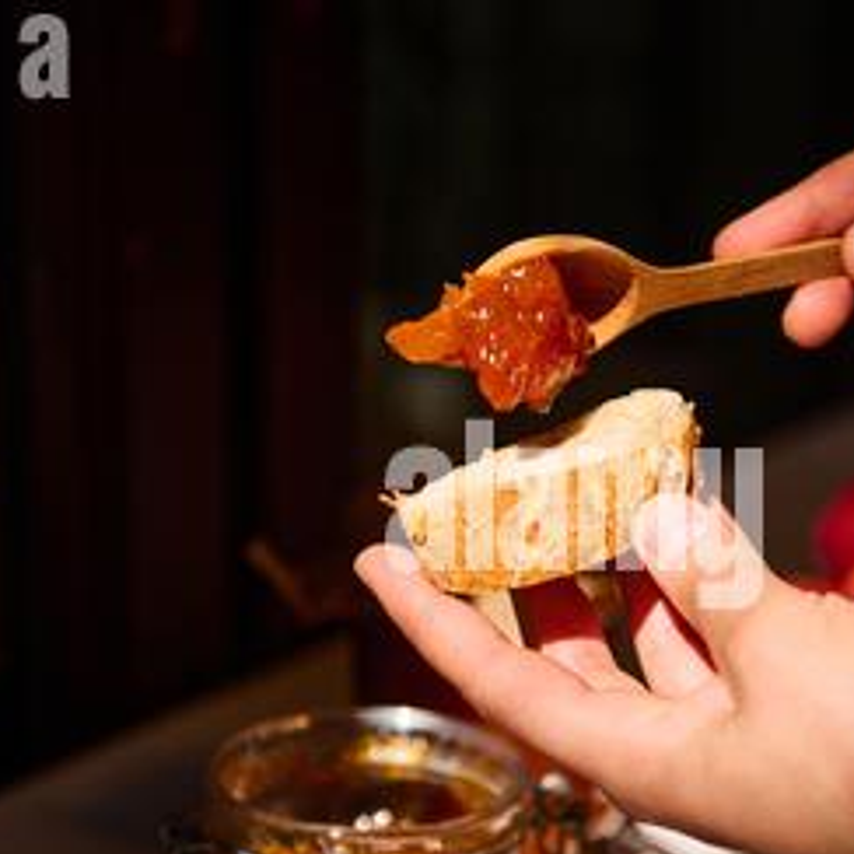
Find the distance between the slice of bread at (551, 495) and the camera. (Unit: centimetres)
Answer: Its depth is about 80.0 cm.
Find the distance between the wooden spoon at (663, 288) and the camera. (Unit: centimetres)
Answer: Its depth is about 78.7 cm.
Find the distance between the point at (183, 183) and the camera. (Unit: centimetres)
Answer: Its depth is about 108.4 cm.
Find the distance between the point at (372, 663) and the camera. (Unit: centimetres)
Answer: Its depth is about 95.9 cm.
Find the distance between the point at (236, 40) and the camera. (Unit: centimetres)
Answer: Its depth is about 109.3 cm.
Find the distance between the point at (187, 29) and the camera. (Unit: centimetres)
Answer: Its depth is about 107.0 cm.
